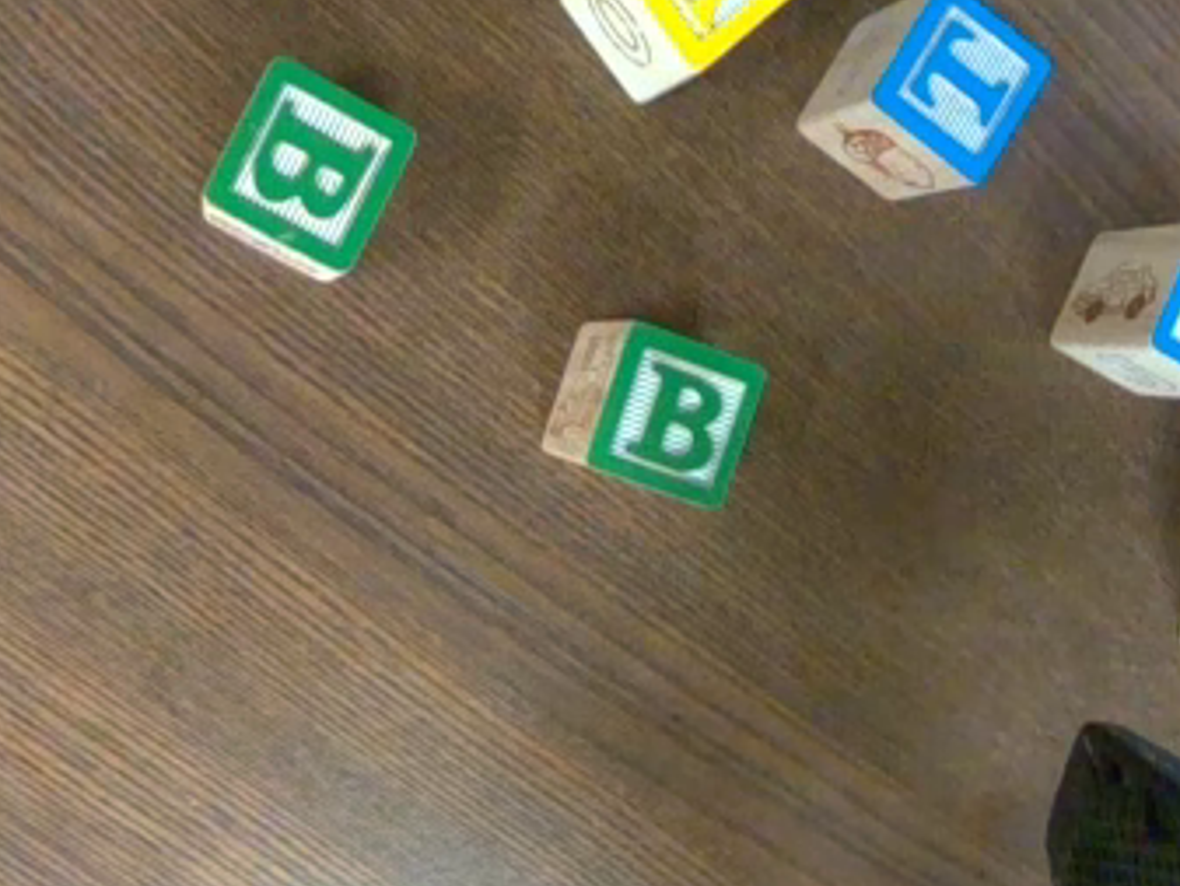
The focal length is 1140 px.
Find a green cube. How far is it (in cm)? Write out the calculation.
Pixel: (306, 173)
Edge pixels: (267, 253), (348, 94)
Apparent size = sqrt((348 - 267)^2 + (253 - 94)^2) = 178 px
Actual size ≈ 3.2 cm
Depth = focal length * actual size / apparent size = 1140 * 3.2 / 178 = 20.5 cm
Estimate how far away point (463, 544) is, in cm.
24.7
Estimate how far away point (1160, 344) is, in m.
0.239
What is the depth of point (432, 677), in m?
0.247
